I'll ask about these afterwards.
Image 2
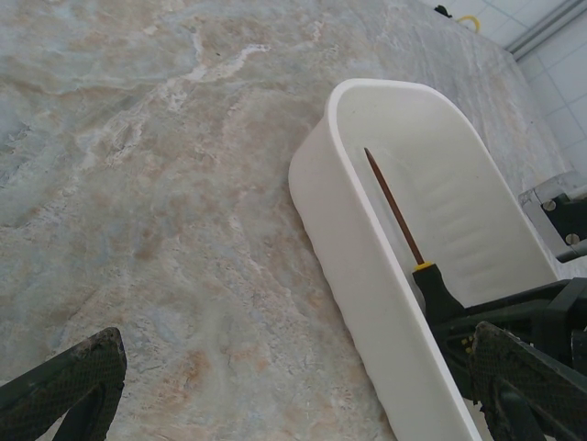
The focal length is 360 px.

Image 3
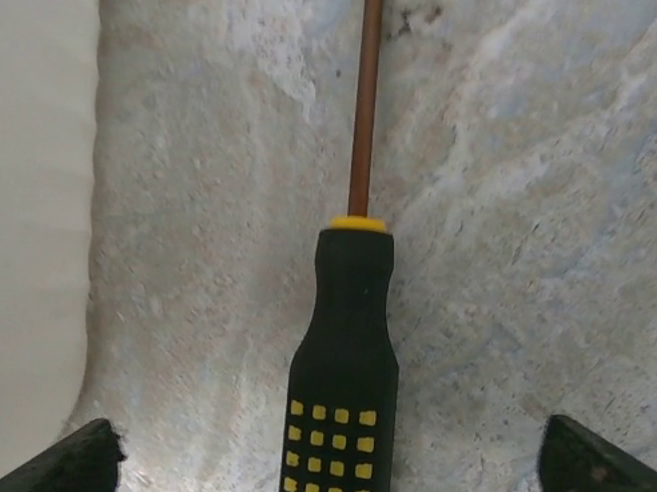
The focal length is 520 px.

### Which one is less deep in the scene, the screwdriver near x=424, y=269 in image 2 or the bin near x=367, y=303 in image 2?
The bin.

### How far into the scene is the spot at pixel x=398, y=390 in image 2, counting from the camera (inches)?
7 inches.

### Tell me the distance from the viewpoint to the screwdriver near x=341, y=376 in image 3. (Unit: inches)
4 inches.

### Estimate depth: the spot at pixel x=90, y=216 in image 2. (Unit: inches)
7 inches.

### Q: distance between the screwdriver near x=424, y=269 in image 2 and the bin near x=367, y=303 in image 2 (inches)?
3 inches.

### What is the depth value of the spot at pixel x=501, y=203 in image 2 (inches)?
11 inches.

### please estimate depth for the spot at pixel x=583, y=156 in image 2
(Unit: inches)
26 inches.

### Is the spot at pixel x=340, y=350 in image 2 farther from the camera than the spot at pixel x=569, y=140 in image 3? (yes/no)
Yes.

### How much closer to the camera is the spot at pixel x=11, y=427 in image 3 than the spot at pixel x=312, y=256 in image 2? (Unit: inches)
4 inches.

